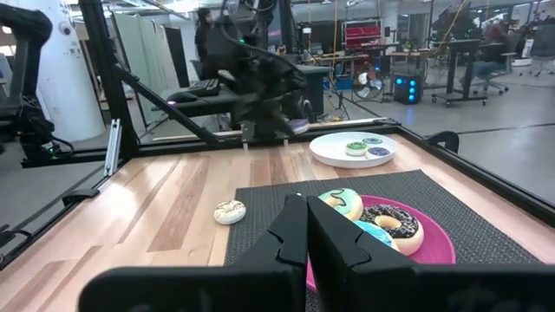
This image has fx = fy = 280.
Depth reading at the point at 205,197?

around 0.512 m

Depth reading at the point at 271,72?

around 0.511 m

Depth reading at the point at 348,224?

around 0.080 m

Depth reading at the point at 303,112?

around 0.562 m

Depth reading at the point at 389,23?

around 3.544 m

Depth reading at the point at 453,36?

around 3.593 m

